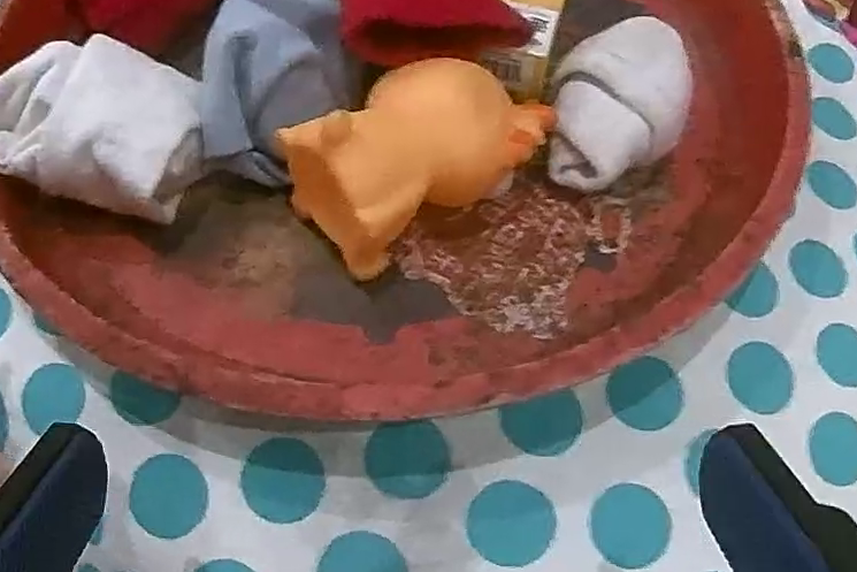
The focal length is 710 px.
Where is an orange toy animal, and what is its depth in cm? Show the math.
Position in the image: (440, 132)
Edge pixels: (306, 218), (496, 81)
Size in pixels = √((496 − 306)² + (218 − 81)²) = 234 px
True size ≈ 7.2 cm
Distance from the camera = focal length × true size ÷ size in pixels = 710 × 7.2 ÷ 234 = 21.8 cm
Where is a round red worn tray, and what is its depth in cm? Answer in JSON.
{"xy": [529, 294], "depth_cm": 21.6}
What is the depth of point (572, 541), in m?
0.172
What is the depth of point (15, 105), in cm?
20.6
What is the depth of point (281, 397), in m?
0.157
